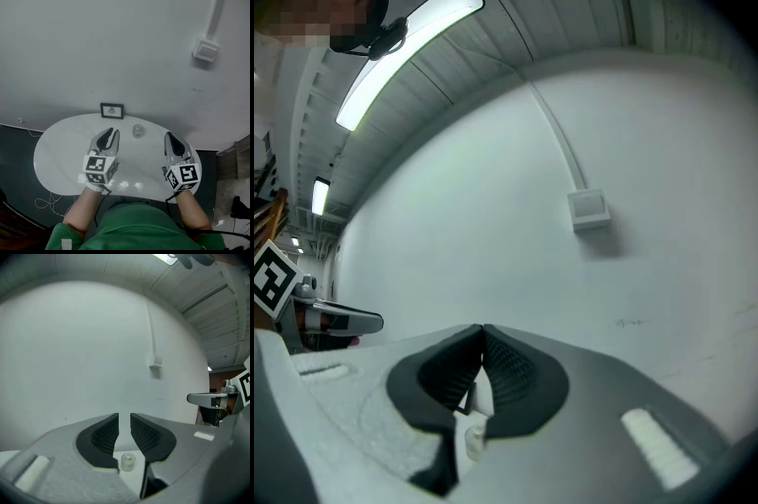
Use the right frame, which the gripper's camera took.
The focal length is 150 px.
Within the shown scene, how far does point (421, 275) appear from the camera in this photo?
56.4 centimetres

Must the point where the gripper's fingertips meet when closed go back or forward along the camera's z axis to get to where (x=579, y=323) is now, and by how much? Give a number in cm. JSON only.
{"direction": "forward", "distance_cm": 21.4}

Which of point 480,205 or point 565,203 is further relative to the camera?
point 480,205

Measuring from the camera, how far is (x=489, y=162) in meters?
0.535

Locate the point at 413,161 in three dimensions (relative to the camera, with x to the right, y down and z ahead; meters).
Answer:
(-0.675, -0.693, 0.872)

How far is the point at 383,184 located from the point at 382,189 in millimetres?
72

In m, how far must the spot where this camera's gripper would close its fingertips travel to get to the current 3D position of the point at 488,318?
0.335

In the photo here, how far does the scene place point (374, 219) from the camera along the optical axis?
0.985 metres

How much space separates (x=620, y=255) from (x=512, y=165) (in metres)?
0.430

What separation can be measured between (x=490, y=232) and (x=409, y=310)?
0.506 meters

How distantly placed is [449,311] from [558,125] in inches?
30.61

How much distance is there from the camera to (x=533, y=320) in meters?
0.360

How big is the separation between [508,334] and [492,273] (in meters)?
0.340

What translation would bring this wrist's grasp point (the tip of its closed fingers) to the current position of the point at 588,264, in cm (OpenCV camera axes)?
(22.2, -2.4, 23.5)

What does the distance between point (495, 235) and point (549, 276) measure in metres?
0.202

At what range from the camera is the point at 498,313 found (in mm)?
400

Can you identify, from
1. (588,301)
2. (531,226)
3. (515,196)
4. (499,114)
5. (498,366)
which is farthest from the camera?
(499,114)

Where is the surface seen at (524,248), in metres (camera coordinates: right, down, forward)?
(0.050, -0.009, 0.412)

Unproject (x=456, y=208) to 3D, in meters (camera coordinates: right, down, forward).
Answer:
(-0.194, -0.176, 0.553)

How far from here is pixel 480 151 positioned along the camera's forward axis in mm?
574

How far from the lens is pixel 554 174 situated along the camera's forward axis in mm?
418

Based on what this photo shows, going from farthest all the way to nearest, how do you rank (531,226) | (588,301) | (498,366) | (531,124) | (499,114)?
(499,114) > (531,124) > (531,226) > (588,301) > (498,366)

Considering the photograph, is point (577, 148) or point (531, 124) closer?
point (577, 148)

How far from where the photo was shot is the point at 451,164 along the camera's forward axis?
0.638 meters

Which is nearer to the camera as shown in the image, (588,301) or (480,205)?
(588,301)

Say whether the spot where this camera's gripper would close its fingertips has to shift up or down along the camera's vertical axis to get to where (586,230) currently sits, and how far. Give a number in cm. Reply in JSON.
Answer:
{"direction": "up", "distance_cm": 10.4}

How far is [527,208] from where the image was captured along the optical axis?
0.433 m
